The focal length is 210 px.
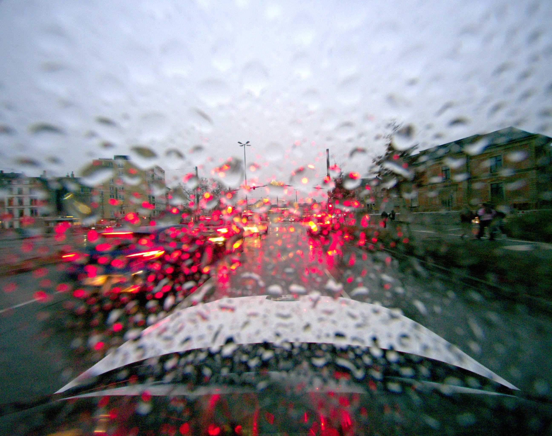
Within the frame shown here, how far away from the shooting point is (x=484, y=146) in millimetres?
4201

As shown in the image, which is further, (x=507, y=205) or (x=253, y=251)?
(x=253, y=251)

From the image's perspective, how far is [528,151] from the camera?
390cm

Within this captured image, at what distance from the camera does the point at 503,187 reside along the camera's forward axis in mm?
4133

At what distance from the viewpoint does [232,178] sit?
2804 centimetres

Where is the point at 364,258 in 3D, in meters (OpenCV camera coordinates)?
(3.02, 1.49, 7.37)

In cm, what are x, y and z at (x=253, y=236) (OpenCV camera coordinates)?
(-227, 165, 1762)

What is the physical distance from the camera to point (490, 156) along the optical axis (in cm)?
417

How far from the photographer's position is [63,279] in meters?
3.33

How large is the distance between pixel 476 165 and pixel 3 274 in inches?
479

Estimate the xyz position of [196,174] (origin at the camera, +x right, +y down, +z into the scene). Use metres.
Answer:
(-9.00, -4.50, 22.38)

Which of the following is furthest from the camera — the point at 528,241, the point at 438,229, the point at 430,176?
the point at 430,176

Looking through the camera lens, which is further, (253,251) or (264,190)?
(264,190)

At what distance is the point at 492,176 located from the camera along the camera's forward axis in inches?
165

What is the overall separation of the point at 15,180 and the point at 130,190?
31.9m

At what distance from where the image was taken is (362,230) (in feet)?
40.5

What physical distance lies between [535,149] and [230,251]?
9.49 metres

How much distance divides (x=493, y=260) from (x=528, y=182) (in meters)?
2.18

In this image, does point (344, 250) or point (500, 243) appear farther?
point (344, 250)

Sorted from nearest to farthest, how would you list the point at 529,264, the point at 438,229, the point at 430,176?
the point at 529,264
the point at 438,229
the point at 430,176

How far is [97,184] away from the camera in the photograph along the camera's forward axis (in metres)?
68.6

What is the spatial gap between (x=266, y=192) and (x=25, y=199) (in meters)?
85.6

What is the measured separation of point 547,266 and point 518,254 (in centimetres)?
78
